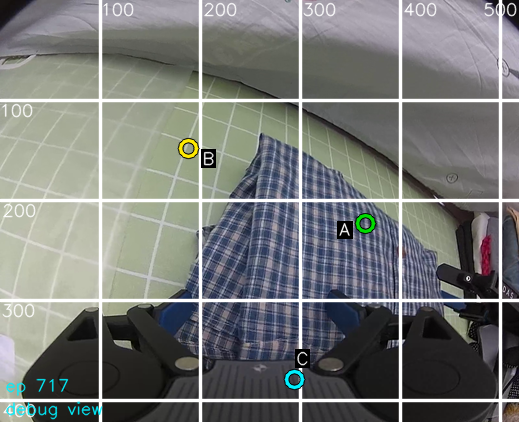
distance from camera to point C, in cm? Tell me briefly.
The distance between the lens and point C is 5.4 cm.
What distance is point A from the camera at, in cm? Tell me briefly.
The distance from the camera to point A is 21.3 cm.
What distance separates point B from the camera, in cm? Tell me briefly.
Measured from the camera, point B is 22.1 cm away.
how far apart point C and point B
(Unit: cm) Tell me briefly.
The real-world distance between point C and point B is approximately 22.1 cm.
